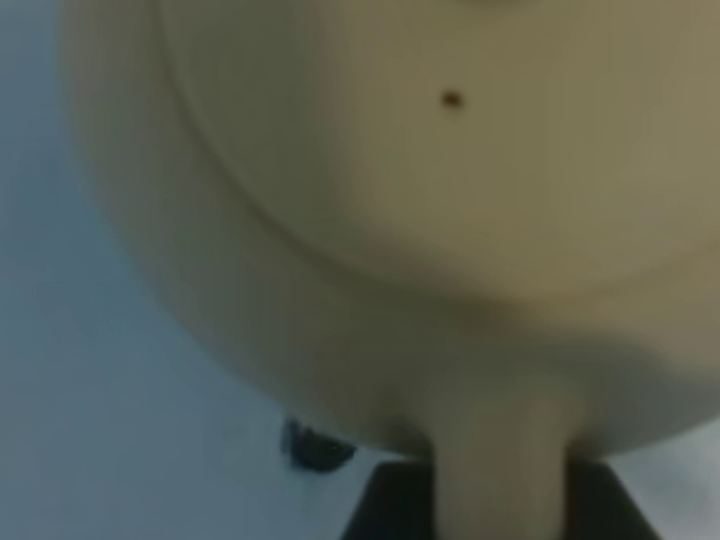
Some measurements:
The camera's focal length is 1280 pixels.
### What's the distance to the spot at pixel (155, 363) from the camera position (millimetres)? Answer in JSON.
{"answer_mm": 189}

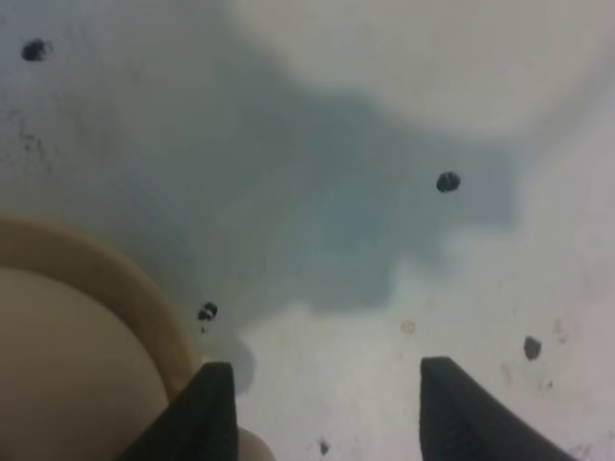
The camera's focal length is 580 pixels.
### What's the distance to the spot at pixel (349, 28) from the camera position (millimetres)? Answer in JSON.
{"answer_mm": 169}

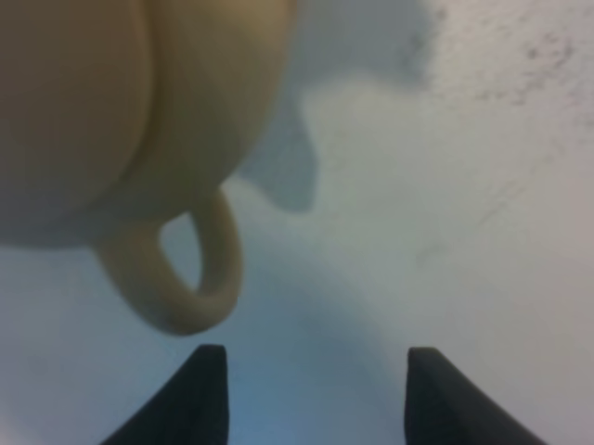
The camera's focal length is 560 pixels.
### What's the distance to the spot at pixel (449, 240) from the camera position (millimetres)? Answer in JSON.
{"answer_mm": 185}

